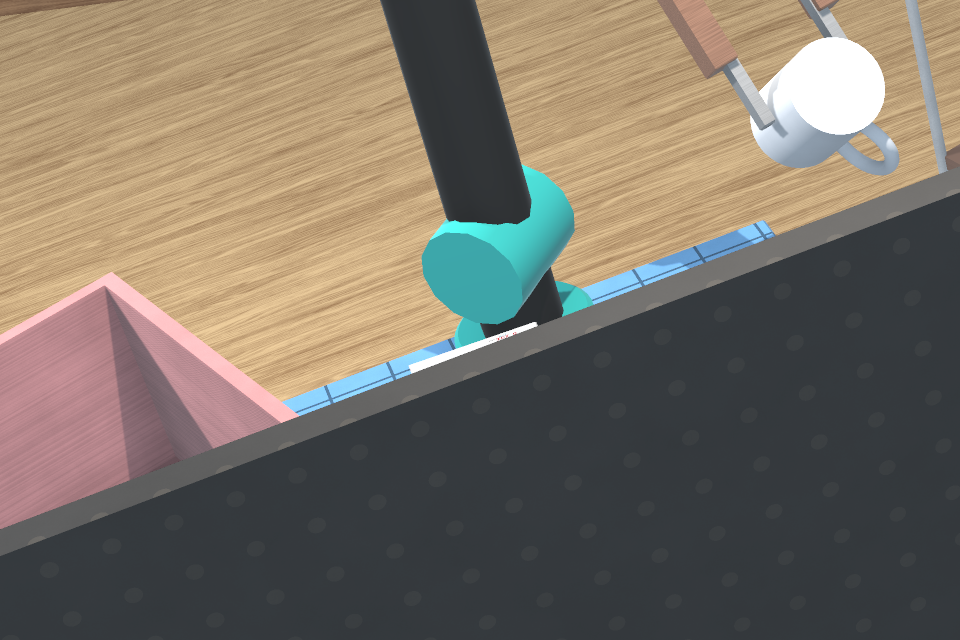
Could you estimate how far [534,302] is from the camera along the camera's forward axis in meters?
1.990

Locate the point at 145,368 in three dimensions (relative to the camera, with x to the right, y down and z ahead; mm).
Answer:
(-256, 37, 1998)

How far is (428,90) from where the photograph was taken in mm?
1884

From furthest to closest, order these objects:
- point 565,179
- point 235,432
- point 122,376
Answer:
point 565,179 → point 122,376 → point 235,432

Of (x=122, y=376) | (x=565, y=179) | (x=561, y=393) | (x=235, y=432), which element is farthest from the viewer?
(x=565, y=179)

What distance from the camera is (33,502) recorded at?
2.005 meters

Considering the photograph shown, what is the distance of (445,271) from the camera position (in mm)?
1970

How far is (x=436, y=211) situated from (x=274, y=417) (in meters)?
2.102

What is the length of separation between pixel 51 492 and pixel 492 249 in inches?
15.52

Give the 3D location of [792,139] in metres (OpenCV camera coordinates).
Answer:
(0.210, -0.121, 1.757)

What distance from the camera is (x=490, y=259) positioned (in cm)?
194.0

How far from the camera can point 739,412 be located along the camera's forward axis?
1.207 m

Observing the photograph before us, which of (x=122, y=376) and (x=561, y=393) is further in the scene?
(x=122, y=376)

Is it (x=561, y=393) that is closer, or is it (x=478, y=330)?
(x=561, y=393)

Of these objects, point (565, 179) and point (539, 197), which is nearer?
point (539, 197)

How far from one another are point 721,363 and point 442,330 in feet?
7.881

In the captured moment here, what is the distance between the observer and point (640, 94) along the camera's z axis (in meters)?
3.978

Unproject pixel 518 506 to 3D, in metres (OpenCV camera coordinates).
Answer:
(0.018, 0.086, 1.201)

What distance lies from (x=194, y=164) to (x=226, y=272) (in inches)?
14.22

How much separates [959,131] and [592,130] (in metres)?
0.571

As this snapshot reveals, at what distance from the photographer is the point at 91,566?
1.158 meters

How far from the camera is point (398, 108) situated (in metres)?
4.146

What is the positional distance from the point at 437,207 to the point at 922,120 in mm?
718
